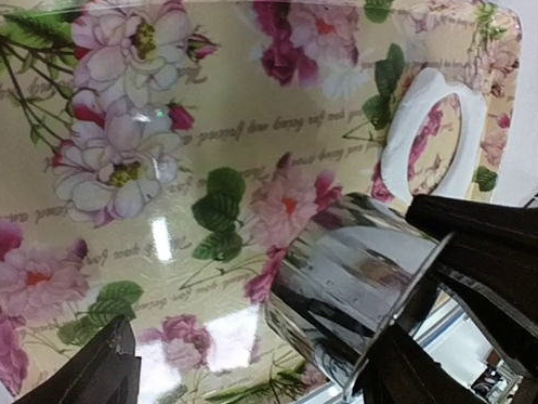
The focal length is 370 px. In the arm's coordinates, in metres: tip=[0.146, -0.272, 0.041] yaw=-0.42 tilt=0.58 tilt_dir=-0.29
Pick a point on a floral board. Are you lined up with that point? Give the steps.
Floral board: pixel (139, 121)
Spot straight below the gripper: (196, 263)
Gap right in the picture ≈ -0.012 m
Gap up in the picture ≈ 0.052 m
Picture right, in the arm's axes = (cos(yaw), sin(yaw)) = (cos(-0.42), sin(-0.42)) = (0.913, -0.408)
Picture up, in the arm's axes = (-sin(yaw), cos(yaw)) = (0.408, 0.913)
Move = gap right * picture right + gap up * picture up = -0.012 * (0.913, -0.408) + 0.052 * (0.408, 0.913) = (0.010, 0.052) m
Goal = tip + move = (0.146, -0.272) + (0.010, 0.052) = (0.156, -0.220) m
Length of the move = sqrt(0.010^2 + 0.052^2) = 0.053 m
Lined up (within 0.02 m)? 0.053 >= 0.02, so no
